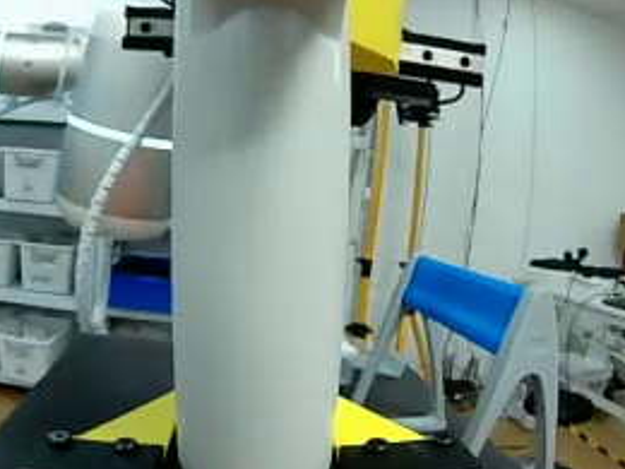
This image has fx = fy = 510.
Query: Which object, the spot at pixel x=546, y=268 or the spot at pixel x=6, y=462, has more distance to the camera? Answer in a sentence.
Result: Of the spot at pixel x=546, y=268 and the spot at pixel x=6, y=462, the more remote from the camera is the spot at pixel x=546, y=268.
Query: Compute the depth of the spot at pixel x=467, y=191 in camera coordinates. Use metres. Answer in a sentence.
Result: The distance between the lens and the spot at pixel x=467, y=191 is 2.92 m.
Query: How far is the spot at pixel x=568, y=330 from me, looking through this camera, in metres? Answer in a sentence.
Result: The spot at pixel x=568, y=330 is at a depth of 2.97 m.
